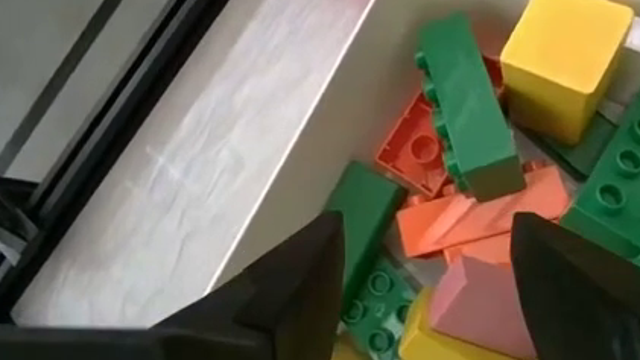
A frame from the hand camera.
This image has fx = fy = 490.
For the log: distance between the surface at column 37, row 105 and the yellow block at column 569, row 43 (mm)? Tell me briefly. Straight line: 1841 millimeters.
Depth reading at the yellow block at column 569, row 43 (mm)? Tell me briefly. About 139 millimeters.
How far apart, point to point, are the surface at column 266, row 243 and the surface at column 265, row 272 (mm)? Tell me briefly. roughly 108 millimeters
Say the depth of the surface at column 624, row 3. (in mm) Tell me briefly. Somewhere near 136 millimeters.
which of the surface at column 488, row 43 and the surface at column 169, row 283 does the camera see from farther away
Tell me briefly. Probably the surface at column 169, row 283.
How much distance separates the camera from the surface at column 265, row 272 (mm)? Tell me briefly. 78 millimeters from the camera.
